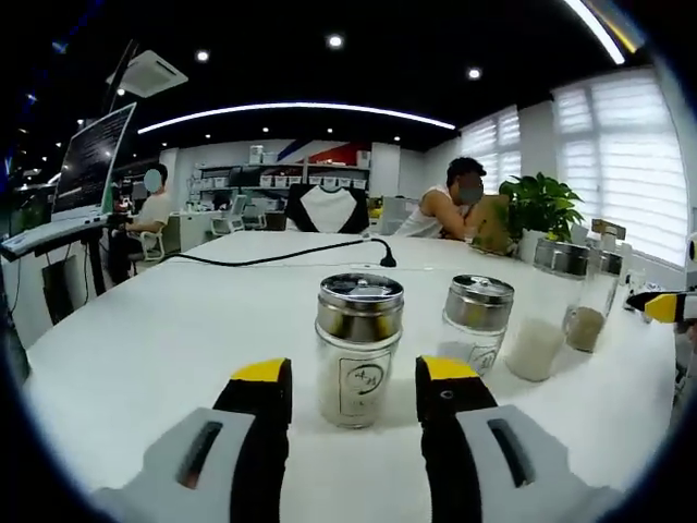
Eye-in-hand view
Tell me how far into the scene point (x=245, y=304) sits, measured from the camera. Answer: Approx. 27.3 centimetres
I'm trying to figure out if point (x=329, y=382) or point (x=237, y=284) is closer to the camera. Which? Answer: Point (x=329, y=382)
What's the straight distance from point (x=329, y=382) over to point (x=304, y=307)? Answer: Approx. 18.9 centimetres
